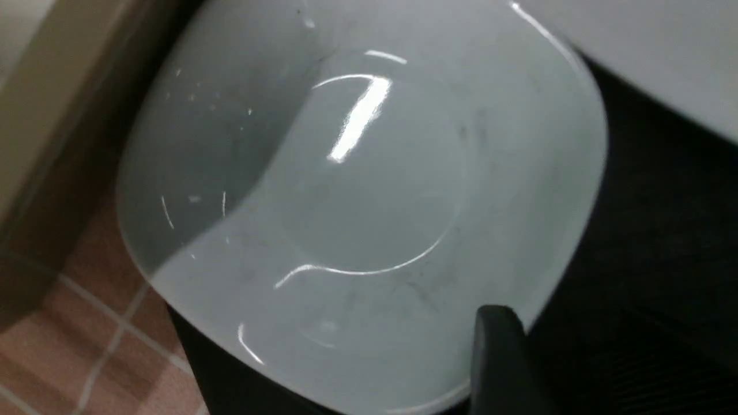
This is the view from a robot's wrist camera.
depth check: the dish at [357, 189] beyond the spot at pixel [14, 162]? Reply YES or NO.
YES
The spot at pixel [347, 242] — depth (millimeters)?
165mm from the camera.
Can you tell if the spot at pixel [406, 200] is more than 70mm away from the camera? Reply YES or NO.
YES
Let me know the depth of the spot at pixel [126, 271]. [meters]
It's roughly 0.180m from the lens.
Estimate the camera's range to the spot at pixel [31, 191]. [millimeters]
Approximately 97mm.
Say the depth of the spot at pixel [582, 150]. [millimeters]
About 138mm.
